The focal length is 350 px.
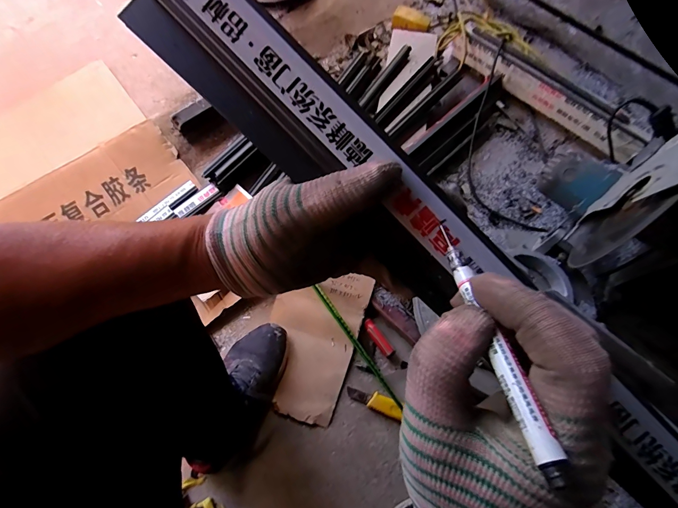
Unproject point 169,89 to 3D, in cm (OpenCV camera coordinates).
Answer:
(-43.7, -42.4, 89.8)

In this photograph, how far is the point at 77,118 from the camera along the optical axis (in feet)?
2.880

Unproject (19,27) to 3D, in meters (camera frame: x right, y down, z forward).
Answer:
(-0.926, -0.656, 1.012)

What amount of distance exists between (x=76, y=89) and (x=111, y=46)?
0.169 metres

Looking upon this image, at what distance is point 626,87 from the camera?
0.936 meters

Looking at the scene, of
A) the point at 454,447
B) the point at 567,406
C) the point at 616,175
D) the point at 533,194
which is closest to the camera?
the point at 567,406

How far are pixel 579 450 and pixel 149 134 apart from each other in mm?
964

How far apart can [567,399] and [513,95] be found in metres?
1.000

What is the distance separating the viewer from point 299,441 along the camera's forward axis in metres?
0.668

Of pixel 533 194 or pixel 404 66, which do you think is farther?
pixel 404 66

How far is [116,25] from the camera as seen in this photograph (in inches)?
39.14

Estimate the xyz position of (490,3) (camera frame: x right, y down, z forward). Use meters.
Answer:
(0.453, -0.752, 1.050)

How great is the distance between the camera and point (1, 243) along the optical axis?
217mm

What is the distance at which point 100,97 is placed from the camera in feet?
2.950

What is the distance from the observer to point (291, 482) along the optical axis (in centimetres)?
64.6

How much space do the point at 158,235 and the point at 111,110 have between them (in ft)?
2.837

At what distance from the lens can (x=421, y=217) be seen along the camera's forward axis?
0.210 meters

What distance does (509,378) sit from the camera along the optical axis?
14.2 cm

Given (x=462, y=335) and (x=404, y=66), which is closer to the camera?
(x=462, y=335)

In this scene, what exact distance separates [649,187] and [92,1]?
1463 mm

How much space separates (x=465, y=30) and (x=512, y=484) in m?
1.019

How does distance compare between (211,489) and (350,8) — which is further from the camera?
(350,8)

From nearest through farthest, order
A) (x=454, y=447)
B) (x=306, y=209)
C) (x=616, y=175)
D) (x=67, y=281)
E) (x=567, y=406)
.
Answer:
(x=567, y=406) → (x=454, y=447) → (x=306, y=209) → (x=67, y=281) → (x=616, y=175)
